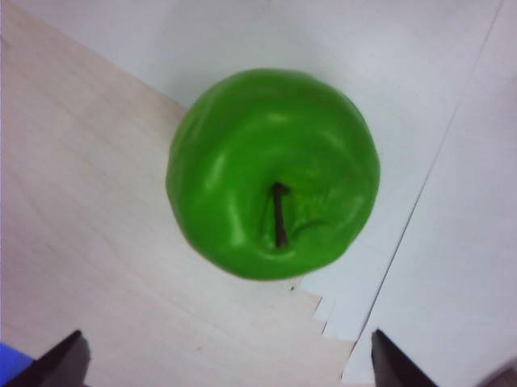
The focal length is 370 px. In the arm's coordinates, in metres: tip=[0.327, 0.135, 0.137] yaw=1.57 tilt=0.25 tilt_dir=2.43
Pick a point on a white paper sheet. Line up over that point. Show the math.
White paper sheet: at (452, 243)
Going straight down, the gripper lands at: (222, 260)
Gap right in the picture ≈ 0.145 m
Gap up in the picture ≈ -0.039 m (as if seen from straight overhead; perspective puts the point's pixel above the landing spot)
Picture right, in the arm's axes = (cos(yaw), sin(yaw)) = (cos(1.57), sin(1.57)) = (0.001, 1.000)
Picture up, in the arm's axes = (-sin(yaw), cos(yaw)) = (-1.000, 0.001)
Move = gap right · picture right + gap up · picture up = 0.145 · (0.001, 1.000) + (-0.039) · (-1.000, 0.001) = (0.039, 0.145) m
Target = tip + move = (0.327, 0.135) + (0.039, 0.145) = (0.366, 0.280) m
Distance to move = √(0.039² + 0.145²) = 0.150 m
Lined up before moving (within 0.02 m)? 0.150 ≥ 0.02, so no
